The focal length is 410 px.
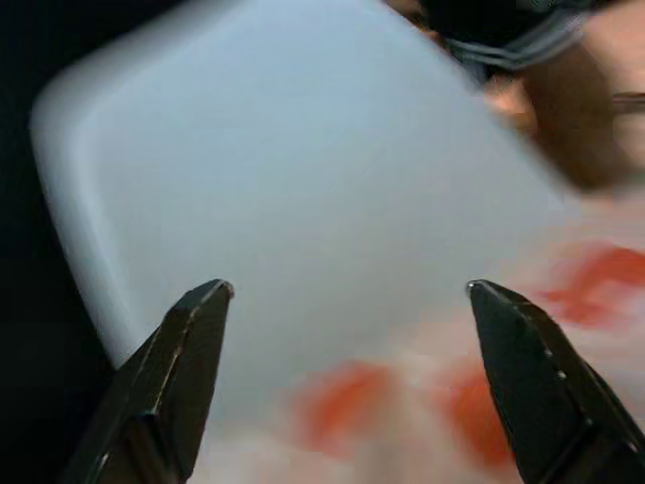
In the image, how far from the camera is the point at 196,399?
0.265 feet

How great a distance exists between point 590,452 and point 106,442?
7.8cm

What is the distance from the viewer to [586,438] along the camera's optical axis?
0.222 feet

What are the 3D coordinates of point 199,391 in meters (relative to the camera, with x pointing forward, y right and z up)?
(0.083, -0.026, -0.031)

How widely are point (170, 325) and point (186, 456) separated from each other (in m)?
0.024

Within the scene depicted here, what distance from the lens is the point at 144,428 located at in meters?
0.067

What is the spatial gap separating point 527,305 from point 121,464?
0.084 m

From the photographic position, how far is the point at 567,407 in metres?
0.071

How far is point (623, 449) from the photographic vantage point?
6.4cm

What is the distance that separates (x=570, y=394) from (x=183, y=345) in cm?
7.0

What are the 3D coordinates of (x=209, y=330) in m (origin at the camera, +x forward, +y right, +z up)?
(0.090, -0.026, -0.020)

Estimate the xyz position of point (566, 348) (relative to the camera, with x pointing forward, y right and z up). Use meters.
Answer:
(0.075, 0.044, -0.020)

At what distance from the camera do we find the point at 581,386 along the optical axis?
7.0 centimetres

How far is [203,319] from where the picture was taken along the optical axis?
86 mm

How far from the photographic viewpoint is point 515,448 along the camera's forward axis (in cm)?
8.4

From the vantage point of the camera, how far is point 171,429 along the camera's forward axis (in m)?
0.071
